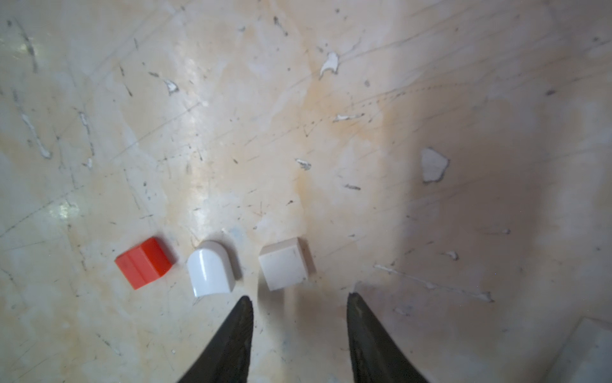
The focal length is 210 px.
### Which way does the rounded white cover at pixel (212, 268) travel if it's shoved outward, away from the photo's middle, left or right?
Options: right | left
left

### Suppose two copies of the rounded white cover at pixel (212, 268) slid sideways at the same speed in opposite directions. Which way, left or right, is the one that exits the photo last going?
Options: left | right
right

